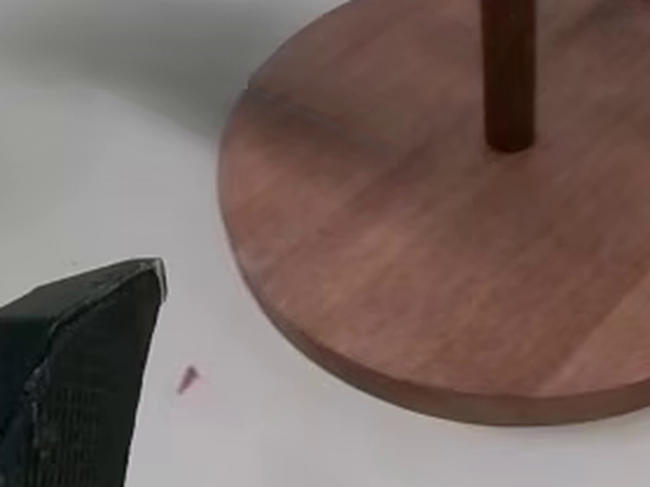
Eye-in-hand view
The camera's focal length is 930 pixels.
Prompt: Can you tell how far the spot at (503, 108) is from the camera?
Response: Estimated at 8.2 inches.

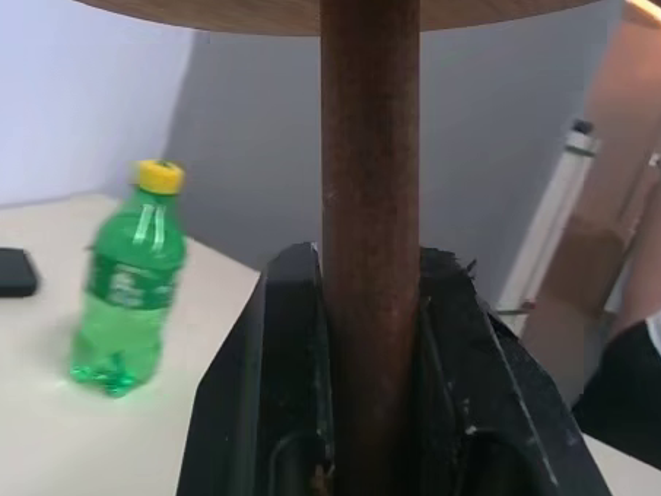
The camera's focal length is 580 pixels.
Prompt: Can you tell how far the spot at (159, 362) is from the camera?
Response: Estimated at 17.1 inches.

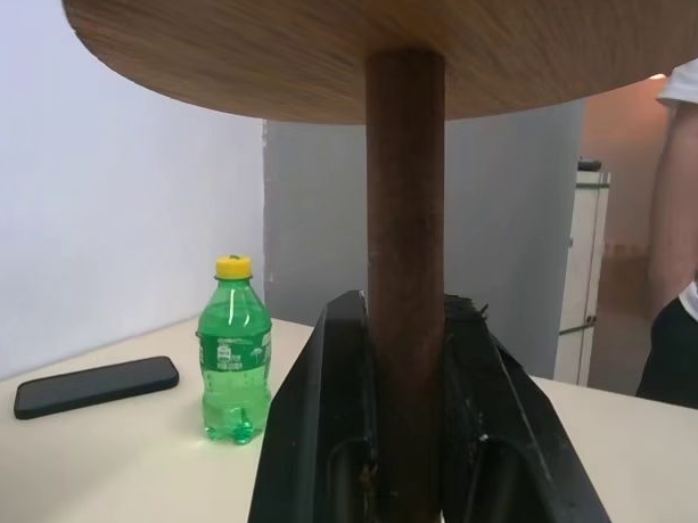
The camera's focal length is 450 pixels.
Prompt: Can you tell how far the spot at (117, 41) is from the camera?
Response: Estimated at 2.9 inches.

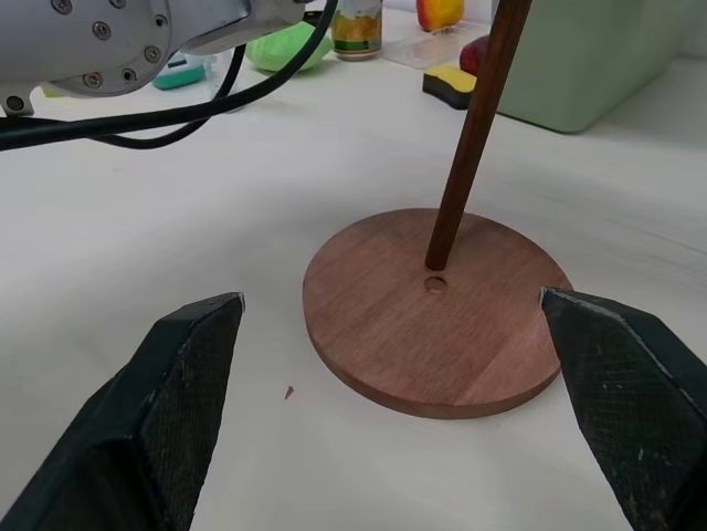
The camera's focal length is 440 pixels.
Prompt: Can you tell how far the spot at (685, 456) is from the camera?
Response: Estimated at 2.4 inches.

